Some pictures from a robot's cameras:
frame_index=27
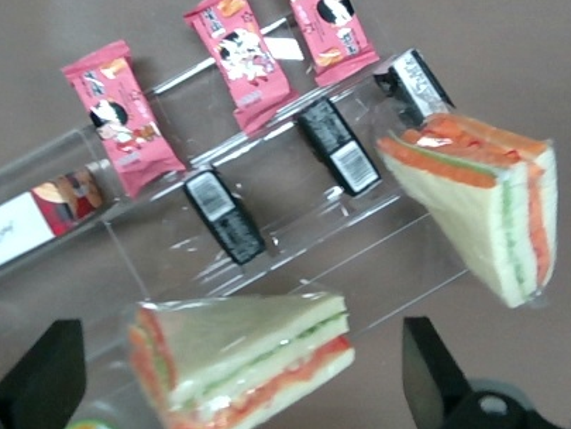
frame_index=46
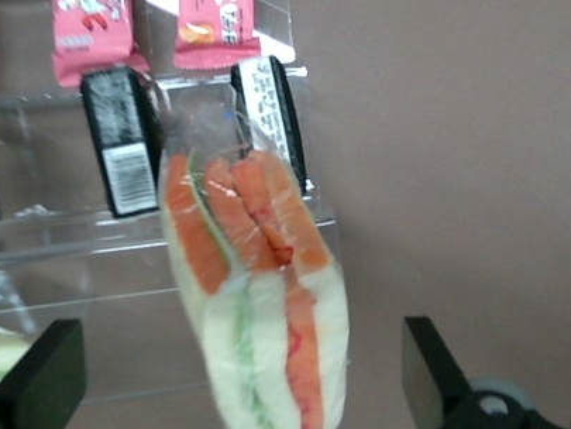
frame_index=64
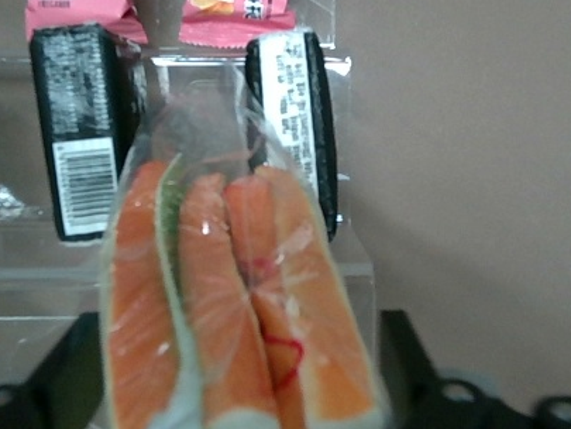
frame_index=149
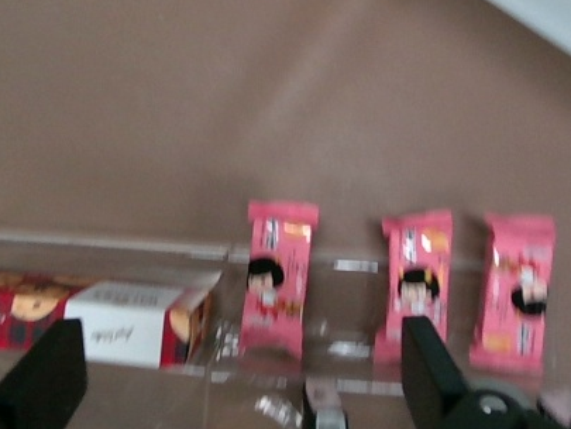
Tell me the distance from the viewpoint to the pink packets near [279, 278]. About 43.5cm.
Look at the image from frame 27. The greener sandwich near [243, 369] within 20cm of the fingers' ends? Yes.
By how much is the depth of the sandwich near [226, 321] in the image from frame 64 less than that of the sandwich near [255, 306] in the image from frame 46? 6.0cm.
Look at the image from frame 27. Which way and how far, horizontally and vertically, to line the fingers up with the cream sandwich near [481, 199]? Right by 11.4cm; up by 0.3cm.
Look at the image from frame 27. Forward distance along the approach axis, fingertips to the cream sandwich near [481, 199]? About 13.3cm.
